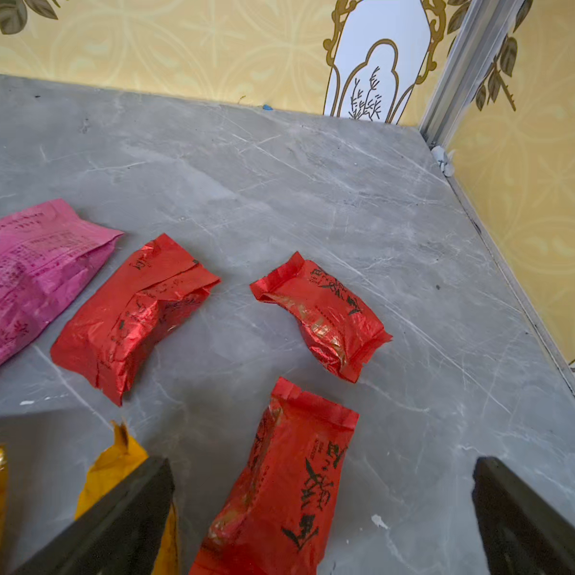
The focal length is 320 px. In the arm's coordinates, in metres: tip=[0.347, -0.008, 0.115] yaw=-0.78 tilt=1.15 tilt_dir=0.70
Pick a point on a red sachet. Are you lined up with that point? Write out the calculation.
Red sachet: at (267, 535)
Going straight down, the gripper lands at: (285, 506)
Offset right in the image ≈ -0.008 m
Offset up in the image ≈ -0.011 m
Image right, in the arm's axes = (cos(yaw), sin(yaw)) = (cos(-0.78), sin(-0.78)) = (0.711, -0.703)
Image up, in the arm's axes = (-sin(yaw), cos(yaw)) = (0.703, 0.711)
Move = offset right · image right + offset up · image up = -0.008 · (0.711, -0.703) + (-0.011) · (0.703, 0.711) = (-0.013, -0.002) m
Goal = tip + move = (0.347, -0.008) + (-0.013, -0.002) = (0.334, -0.010) m
Length of the move = √((-0.013)² + (-0.002)²) = 0.013 m
Lined up (within 0.02 m)? 0.013 < 0.02, so yes
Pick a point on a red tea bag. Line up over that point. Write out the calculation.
Red tea bag: at (343, 332)
Going straight down, the gripper lands at: (285, 506)
Offset right in the image ≈ 0.037 m
Offset up in the image ≈ 0.098 m
Image right, in the arm's axes = (cos(yaw), sin(yaw)) = (cos(-0.78), sin(-0.78)) = (0.711, -0.703)
Image up, in the arm's axes = (-sin(yaw), cos(yaw)) = (0.703, 0.711)
Move = offset right · image right + offset up · image up = 0.037 · (0.711, -0.703) + 0.098 · (0.703, 0.711) = (0.095, 0.044) m
Goal = tip + move = (0.347, -0.008) + (0.095, 0.044) = (0.442, 0.036) m
Length of the move = √(0.095² + 0.044²) = 0.105 m
Lined up before the move (within 0.02 m)? 0.105 ≥ 0.02, so no
